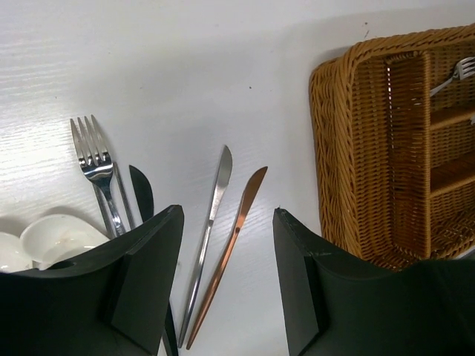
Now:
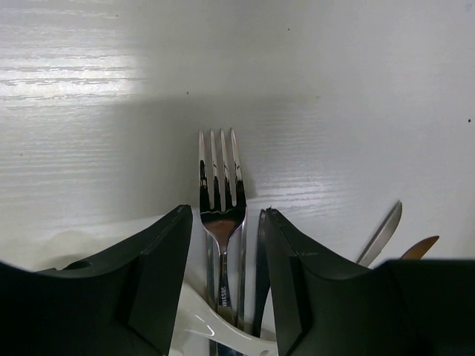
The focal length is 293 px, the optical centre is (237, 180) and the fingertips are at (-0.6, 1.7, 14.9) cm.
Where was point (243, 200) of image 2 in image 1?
[110, 157]
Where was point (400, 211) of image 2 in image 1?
[229, 155]
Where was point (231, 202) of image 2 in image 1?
[101, 160]
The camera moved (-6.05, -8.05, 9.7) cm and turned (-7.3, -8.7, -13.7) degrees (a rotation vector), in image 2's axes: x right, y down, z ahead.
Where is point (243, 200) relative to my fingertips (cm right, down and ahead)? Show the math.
Same point in image 1: (110, 157)
Lens distortion: small
With the camera's turn undone = (110, 157) rotated by (7.3, 8.7, 13.7) degrees = (170, 98)
Disparity in y = 98 - 200 = -102 px
Pixels from centre = 98 - 180 = -82 px
Depth = (focal length × move down - pixels from centre × move ahead) / disparity = (293 × (-8.05) - (-82) × 9.7) / (-102) = (-2358.65 - (-795.4)) / (-102) = -1563.25 / (-102) = 15.3 cm
Right of the camera = (x - centre x) × depth / focal length = (243 - 237) × 15.3 / 293 = 0.3 cm
Down from the camera = (y - centre y) × depth / focal length = (200 - 180) × 15.3 / 293 = 1.0 cm
Offset = (right, down, depth) - fingertips = (0.3, 1.0, 15.3) - (-0.6, 1.7, 14.9) = (0.9, -0.7, 0.4) cm
Between the fingers? maybe
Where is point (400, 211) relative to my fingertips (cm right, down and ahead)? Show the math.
Same point in image 1: (229, 155)
Lens distortion: small
With the camera's turn undone = (229, 155) rotated by (7.3, 8.7, 13.7) degrees = (284, 121)
Disparity in x = 284 - 400 = -116 px
Pixels from centre = 284 - 237 = 47 px
Depth = (focal length × move right - pixels from centre × move ahead) / disparity = (293 × (-6.05) - 47 × 9.7) / (-116) = (-1772.65 - 455.9) / (-116) = -2228.55 / (-116) = 19.2 cm
Right of the camera = (x - centre x) × depth / focal length = (400 - 237) × 19.2 / 293 = 10.7 cm
Down from the camera = (y - centre y) × depth / focal length = (211 - 180) × 19.2 / 293 = 2.0 cm
Offset = (right, down, depth) - fingertips = (10.7, 2.0, 19.2) - (-0.6, 1.7, 14.9) = (11.3, 0.3, 4.3) cm
Between the fingers? no
